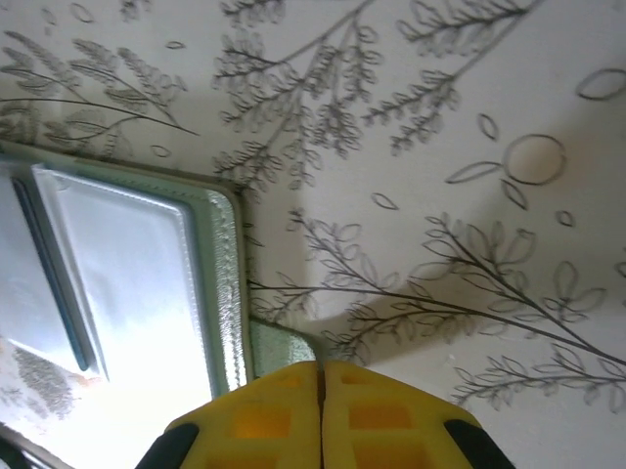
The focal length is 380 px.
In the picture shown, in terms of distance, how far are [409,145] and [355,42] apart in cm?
2.1

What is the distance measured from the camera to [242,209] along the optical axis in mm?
97

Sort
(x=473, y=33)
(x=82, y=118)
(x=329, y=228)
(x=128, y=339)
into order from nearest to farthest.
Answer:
(x=473, y=33) < (x=329, y=228) < (x=82, y=118) < (x=128, y=339)

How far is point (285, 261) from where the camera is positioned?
0.320 feet

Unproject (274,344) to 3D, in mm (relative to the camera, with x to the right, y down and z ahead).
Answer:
(-12, 32, 111)

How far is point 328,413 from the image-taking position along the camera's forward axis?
66 mm

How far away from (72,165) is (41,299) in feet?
0.23

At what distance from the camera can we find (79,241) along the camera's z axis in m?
0.12

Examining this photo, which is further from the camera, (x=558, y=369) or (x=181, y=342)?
(x=181, y=342)

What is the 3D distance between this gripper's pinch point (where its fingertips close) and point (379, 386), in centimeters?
2.2

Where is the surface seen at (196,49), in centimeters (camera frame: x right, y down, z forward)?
(-2.6, -4.1, 8.3)

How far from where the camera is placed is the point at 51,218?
0.12 metres

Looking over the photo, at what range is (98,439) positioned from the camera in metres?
0.22

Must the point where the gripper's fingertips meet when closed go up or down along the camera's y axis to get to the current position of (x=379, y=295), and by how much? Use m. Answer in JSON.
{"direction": "up", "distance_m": 0.021}

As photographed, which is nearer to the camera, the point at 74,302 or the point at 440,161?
the point at 440,161

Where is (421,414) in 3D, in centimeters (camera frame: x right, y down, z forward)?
(1.8, 3.1, 6.5)

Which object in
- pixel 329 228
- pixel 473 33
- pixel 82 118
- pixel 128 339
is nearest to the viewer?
pixel 473 33

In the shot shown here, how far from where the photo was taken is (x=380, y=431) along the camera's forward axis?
0.197 feet

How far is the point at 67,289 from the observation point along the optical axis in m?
0.14

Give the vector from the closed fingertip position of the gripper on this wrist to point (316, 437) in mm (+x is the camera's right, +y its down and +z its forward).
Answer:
(-1, -4, -34)

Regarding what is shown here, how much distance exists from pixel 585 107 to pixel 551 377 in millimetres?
54

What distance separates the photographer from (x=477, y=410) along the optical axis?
0.298ft

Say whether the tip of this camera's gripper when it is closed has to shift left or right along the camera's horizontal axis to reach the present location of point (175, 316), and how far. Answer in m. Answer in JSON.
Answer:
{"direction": "left", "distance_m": 0.044}

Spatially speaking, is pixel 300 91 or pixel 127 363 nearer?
pixel 300 91

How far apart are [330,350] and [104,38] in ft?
0.32

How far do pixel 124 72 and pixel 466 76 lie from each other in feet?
0.27

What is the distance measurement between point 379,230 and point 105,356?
131 millimetres
